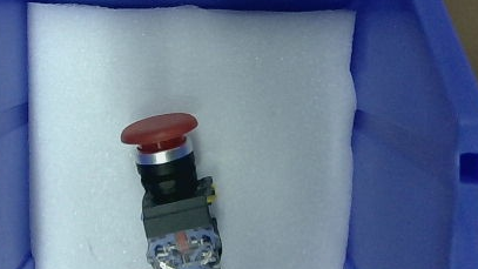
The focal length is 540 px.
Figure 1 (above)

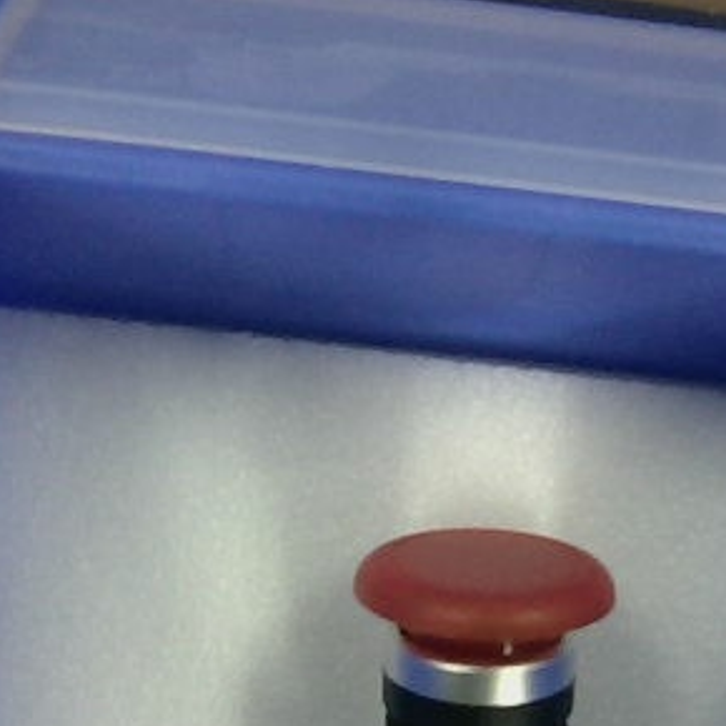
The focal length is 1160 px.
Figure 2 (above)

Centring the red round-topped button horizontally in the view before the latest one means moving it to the right.
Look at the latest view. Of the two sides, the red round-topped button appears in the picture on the right.
